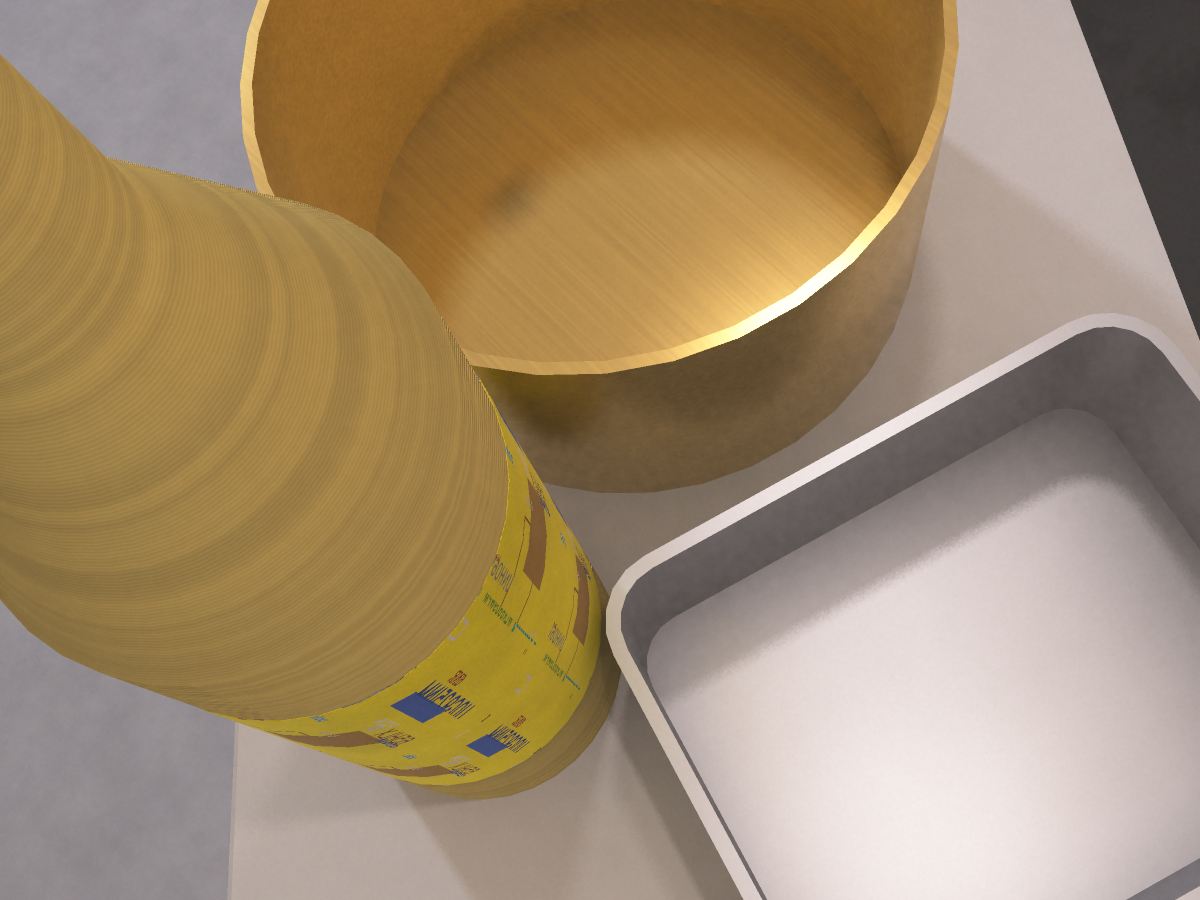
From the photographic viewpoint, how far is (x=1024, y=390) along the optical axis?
343 millimetres

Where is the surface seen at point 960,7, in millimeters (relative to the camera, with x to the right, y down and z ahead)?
(110, -135, 421)

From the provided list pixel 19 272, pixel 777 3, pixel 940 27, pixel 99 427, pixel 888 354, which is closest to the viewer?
pixel 19 272

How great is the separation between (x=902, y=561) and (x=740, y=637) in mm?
47

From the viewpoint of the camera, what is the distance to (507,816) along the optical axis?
362 mm

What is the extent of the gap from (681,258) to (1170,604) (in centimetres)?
16.3

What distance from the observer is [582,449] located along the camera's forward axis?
1.142 ft

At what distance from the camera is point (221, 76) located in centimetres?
157.1

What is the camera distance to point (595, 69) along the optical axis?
428 mm

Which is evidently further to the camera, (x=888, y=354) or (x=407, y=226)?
(x=407, y=226)

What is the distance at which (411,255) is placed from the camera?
1.364 ft

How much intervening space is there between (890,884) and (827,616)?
0.069m

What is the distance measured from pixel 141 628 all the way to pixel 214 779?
1202 millimetres

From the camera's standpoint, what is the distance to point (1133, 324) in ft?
1.053

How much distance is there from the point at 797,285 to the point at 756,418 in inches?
2.50

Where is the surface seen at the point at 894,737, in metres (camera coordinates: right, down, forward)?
(0.075, 0.073, 0.351)

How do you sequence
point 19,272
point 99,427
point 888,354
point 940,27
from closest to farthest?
point 19,272
point 99,427
point 940,27
point 888,354

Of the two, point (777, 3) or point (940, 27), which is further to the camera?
point (777, 3)

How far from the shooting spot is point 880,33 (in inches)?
14.84

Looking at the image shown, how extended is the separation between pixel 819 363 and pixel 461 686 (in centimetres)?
13.6

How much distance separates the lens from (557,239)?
41.1 cm

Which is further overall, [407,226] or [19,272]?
[407,226]

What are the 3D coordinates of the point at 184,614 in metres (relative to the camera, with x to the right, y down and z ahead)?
(-0.054, 0.021, 0.178)
